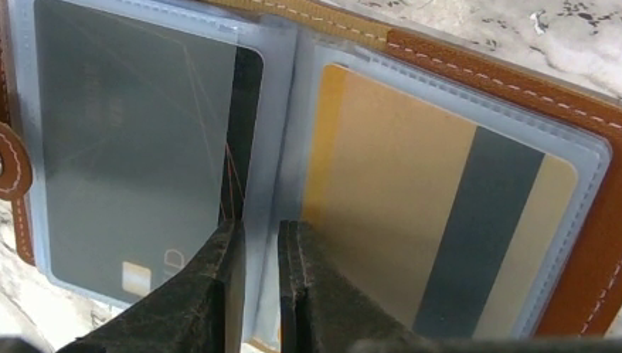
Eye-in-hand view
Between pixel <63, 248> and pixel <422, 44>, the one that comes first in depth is pixel <422, 44>.
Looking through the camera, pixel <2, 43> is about 5.6 inches away.
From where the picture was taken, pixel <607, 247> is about 4.3 inches away.
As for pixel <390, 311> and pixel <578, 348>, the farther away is pixel <390, 311>.
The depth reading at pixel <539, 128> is 4.2 inches.
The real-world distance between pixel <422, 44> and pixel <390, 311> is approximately 2.4 inches.
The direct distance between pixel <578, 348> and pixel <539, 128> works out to 3.1 inches.
